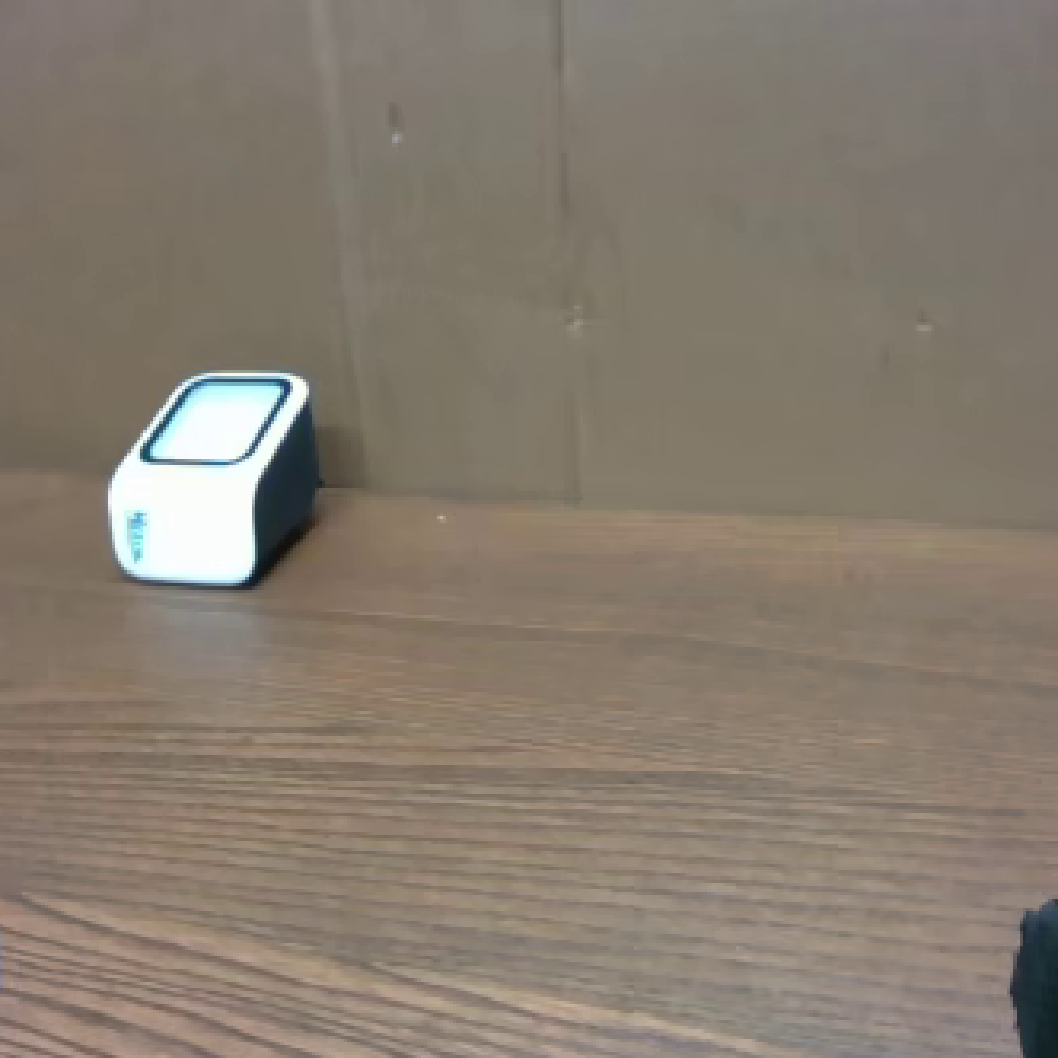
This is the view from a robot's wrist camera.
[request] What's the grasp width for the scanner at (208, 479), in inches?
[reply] 4.7 in
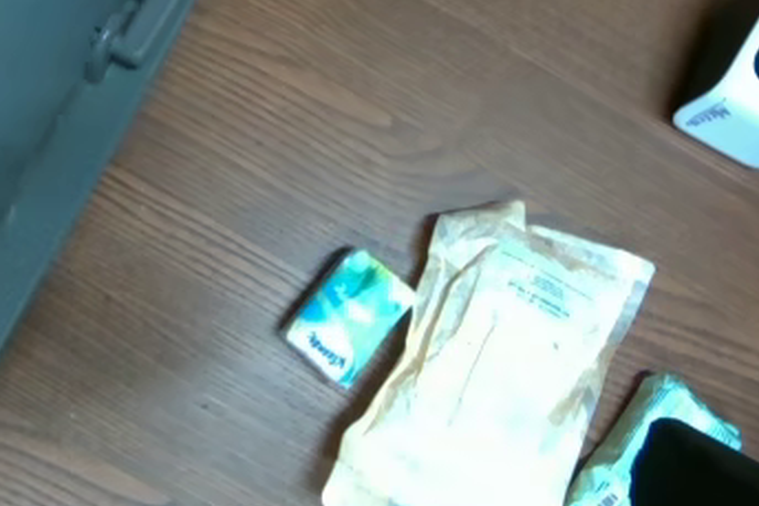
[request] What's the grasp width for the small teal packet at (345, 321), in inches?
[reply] 2.9 in
